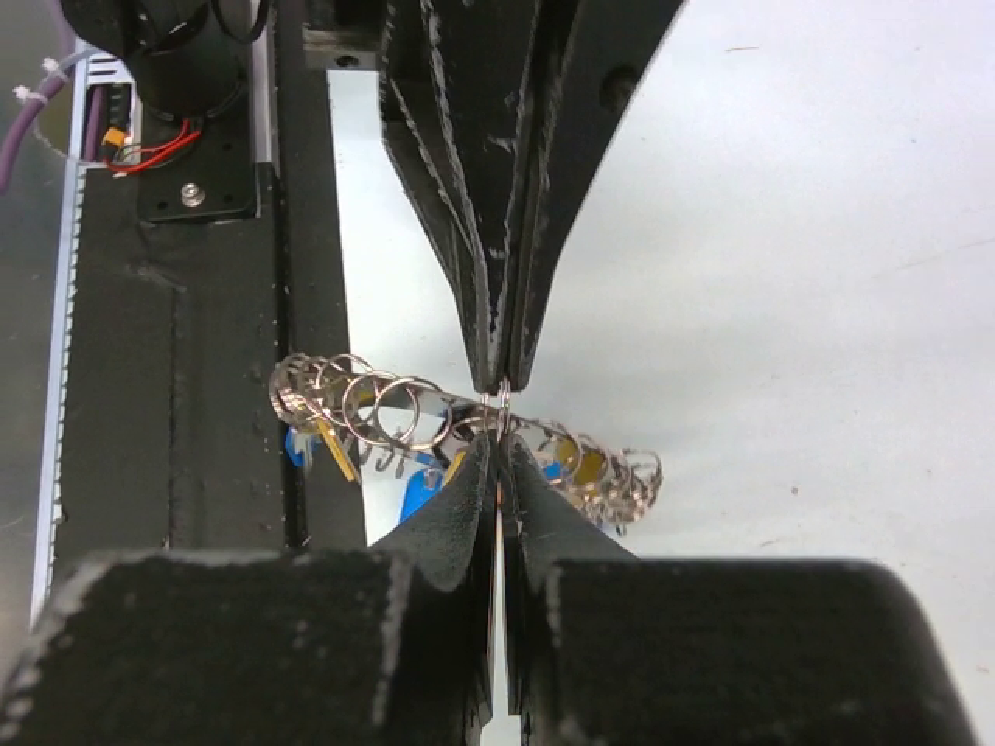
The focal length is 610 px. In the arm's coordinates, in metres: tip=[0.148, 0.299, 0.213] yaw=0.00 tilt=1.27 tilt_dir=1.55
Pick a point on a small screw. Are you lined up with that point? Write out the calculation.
Small screw: pixel (192, 195)
Going straight down, the gripper lands at: (476, 541)
Error right in the picture ≈ -0.185 m
Error up in the picture ≈ 0.209 m
Picture right, in the arm's axes = (cos(yaw), sin(yaw)) = (cos(0.00), sin(0.00)) = (1.000, 0.000)
Picture up, in the arm's axes = (-sin(yaw), cos(yaw)) = (0.000, 1.000)
Move = error right × picture right + error up × picture up = -0.185 × (1.000, 0.000) + 0.209 × (0.000, 1.000) = (-0.185, 0.209) m
New position = tip + move = (0.148, 0.299) + (-0.185, 0.209) = (-0.037, 0.508) m
Length of the move = √((-0.185)² + 0.209²) = 0.279 m
Lined up (within 0.02 m)? 0.279 ≥ 0.02, so no
